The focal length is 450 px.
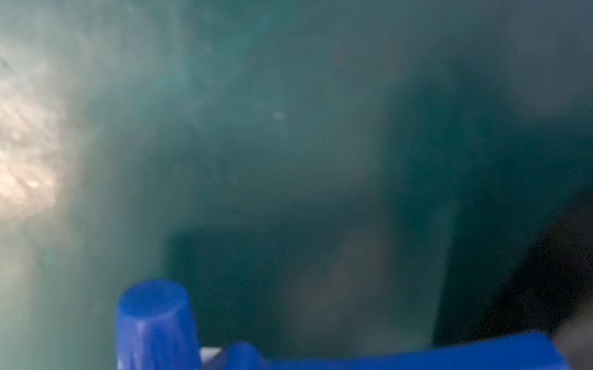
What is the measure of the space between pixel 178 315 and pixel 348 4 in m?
0.063

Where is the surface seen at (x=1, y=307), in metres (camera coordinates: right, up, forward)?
(-0.063, -0.025, 0.085)

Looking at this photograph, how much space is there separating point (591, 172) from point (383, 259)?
0.052m

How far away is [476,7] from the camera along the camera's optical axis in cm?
9.9

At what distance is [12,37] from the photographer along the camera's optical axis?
73 millimetres

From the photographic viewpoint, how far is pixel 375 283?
11.1cm

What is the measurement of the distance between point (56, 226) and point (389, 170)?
72 millimetres

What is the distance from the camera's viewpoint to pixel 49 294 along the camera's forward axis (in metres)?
0.087

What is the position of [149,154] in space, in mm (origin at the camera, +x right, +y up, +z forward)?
(-30, 6, 86)

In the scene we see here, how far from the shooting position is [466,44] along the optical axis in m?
0.100

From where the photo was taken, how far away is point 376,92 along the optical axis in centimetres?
9.7

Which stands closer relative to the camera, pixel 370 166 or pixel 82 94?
pixel 82 94

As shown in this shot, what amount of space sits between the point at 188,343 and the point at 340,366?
28 millimetres

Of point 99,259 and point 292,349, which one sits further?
point 292,349

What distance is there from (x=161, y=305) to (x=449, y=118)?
71 millimetres

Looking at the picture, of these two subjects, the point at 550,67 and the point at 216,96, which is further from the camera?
the point at 550,67

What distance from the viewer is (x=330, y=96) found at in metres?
0.095

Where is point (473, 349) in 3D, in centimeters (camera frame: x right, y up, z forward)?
(3.1, -2.8, 8.8)

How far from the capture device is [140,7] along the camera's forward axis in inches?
3.10

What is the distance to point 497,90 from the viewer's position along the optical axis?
10.6 cm

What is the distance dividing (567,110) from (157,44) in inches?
3.53
